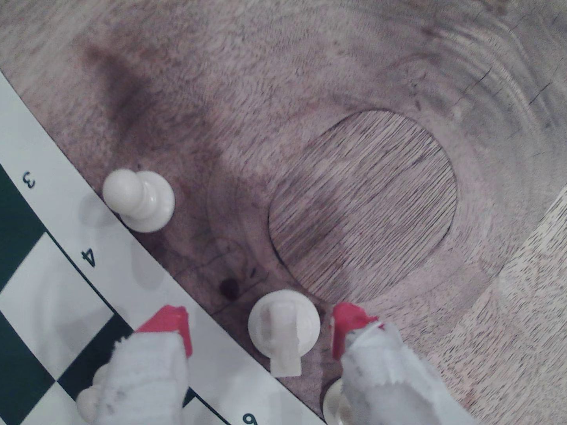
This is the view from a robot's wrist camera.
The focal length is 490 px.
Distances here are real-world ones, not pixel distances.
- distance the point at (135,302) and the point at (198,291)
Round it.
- ~0.02 m.
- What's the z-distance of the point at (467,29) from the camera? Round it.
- ~0.16 m.
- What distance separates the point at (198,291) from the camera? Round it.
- ~0.15 m.
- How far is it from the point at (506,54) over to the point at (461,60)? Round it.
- ~0.02 m.
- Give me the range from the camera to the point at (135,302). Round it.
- ~0.15 m.
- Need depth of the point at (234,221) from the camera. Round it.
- ~0.15 m.
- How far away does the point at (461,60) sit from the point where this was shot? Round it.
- ~0.16 m.
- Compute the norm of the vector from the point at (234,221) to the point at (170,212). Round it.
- ~0.02 m.
